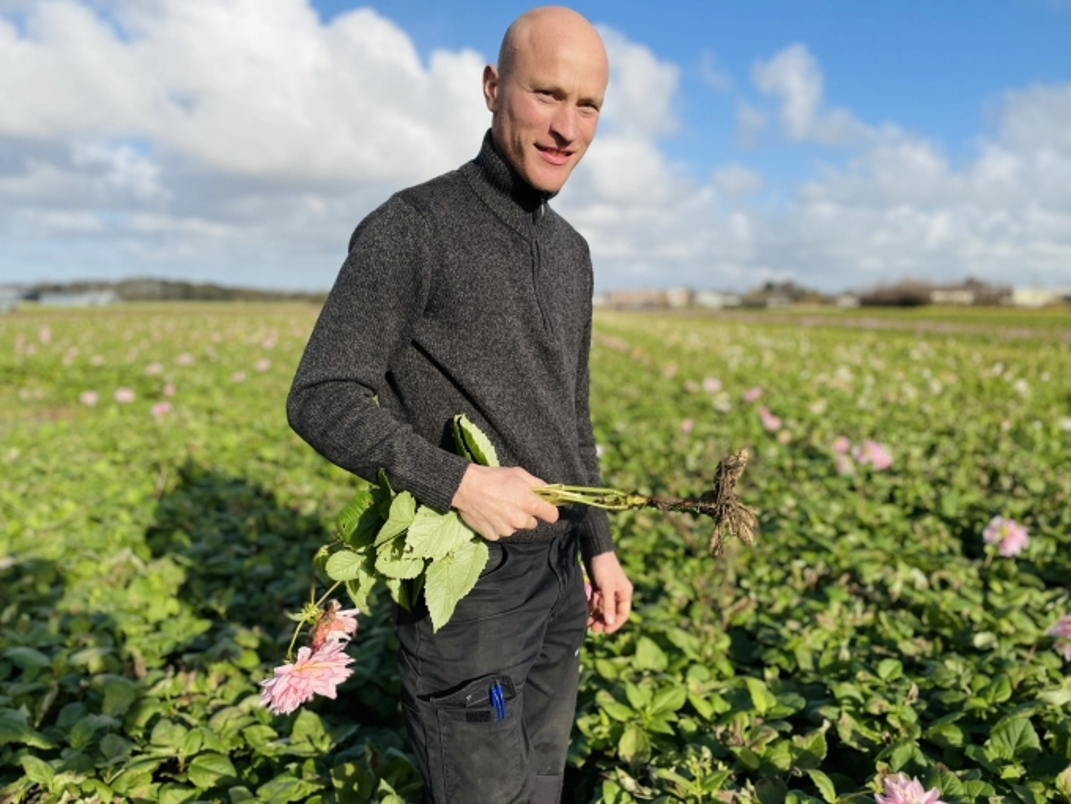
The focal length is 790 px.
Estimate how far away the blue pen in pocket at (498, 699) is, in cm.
162.2
